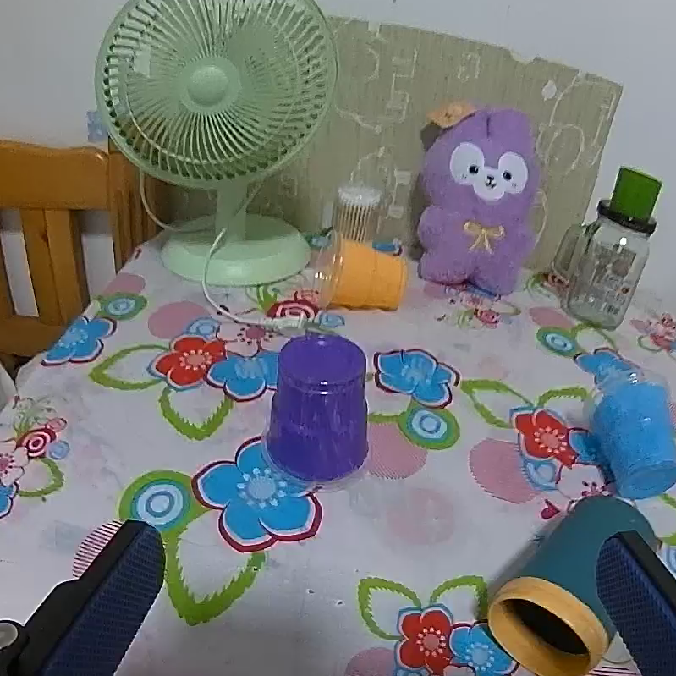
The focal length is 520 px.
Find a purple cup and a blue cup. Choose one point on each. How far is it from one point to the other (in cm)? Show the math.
Purple cup: at (318, 414), depth ≈ 30.4 cm
Blue cup: at (635, 435), depth ≈ 35.3 cm
Gap across the image ≈ 22.9 cm
Depth gap = 35.3 - 30.4 = 4.9 cm
Total distance = √(gap across the image² + depth gap²) = √(22.9² + 4.9²) = 23.4 cm
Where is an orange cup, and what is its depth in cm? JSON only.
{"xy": [365, 274], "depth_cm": 48.9}
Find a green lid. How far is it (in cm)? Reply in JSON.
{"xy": [636, 195], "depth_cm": 49.7}
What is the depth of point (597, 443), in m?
0.409
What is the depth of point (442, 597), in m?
0.279
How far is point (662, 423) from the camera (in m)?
0.351
